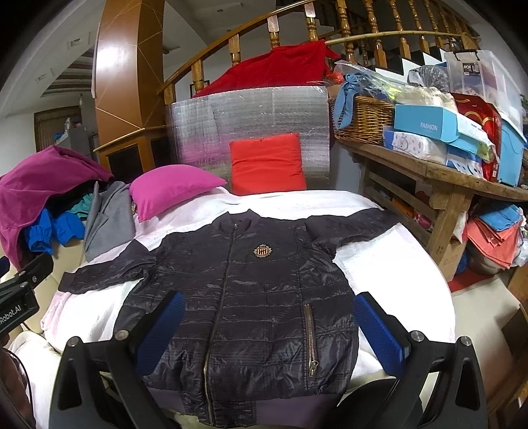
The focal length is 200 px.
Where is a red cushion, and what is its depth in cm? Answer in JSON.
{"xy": [268, 164], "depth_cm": 105.1}
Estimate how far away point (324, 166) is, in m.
1.187
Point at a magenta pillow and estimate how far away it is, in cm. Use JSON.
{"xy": [158, 189], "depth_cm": 70.6}
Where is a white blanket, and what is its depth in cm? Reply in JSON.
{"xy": [389, 265], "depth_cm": 45.4}
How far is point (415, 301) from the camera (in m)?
0.346
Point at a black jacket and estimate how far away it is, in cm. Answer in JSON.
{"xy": [263, 347], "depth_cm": 29.5}
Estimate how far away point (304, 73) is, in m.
0.904
